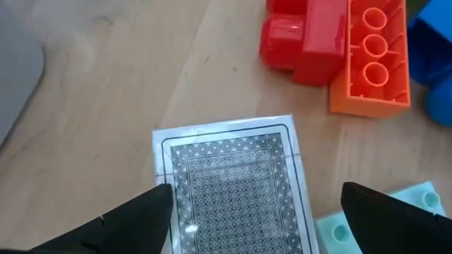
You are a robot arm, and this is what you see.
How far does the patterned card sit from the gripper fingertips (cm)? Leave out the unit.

1.0

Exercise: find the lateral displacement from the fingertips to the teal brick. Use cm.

3.7 right

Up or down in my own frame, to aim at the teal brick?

down

